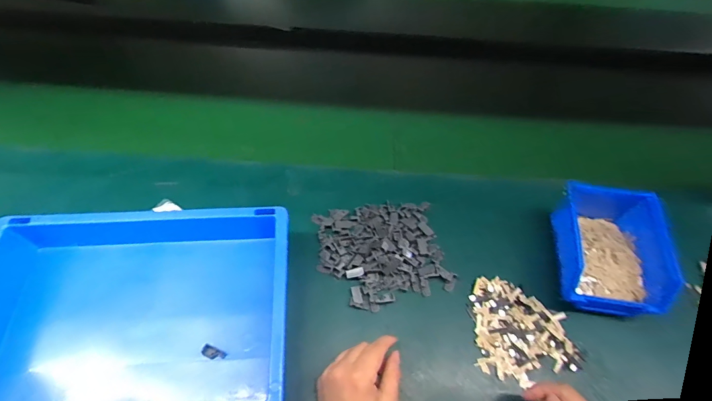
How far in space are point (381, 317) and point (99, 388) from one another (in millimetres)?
297

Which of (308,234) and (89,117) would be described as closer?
(308,234)

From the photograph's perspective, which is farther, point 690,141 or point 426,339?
point 690,141

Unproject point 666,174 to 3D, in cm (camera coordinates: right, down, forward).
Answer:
(69.2, -5.8, 87.2)

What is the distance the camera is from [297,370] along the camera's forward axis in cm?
42.5

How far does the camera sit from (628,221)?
0.487 metres

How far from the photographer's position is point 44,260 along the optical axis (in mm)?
443

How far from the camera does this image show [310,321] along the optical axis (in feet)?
1.483

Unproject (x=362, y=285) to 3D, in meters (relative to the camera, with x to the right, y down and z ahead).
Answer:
(0.008, 0.101, 0.466)

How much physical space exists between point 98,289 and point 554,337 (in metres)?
0.522

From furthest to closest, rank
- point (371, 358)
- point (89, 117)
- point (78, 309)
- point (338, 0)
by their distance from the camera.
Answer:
point (338, 0) → point (89, 117) → point (78, 309) → point (371, 358)

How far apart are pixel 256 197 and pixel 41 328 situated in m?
0.267

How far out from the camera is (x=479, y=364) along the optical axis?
43.3 centimetres

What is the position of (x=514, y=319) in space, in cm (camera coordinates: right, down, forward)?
(18.3, 13.7, 45.1)

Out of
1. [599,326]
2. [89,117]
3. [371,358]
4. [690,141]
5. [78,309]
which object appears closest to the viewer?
[371,358]

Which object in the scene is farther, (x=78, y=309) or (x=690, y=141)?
(x=690, y=141)

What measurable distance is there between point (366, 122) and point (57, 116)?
48.8 centimetres

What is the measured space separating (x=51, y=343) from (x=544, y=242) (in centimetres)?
57.9

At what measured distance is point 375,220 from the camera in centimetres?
50.9

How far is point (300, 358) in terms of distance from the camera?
431mm

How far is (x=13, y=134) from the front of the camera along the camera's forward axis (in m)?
0.530

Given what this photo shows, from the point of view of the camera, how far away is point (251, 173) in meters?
0.545

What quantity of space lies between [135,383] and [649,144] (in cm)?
92.6
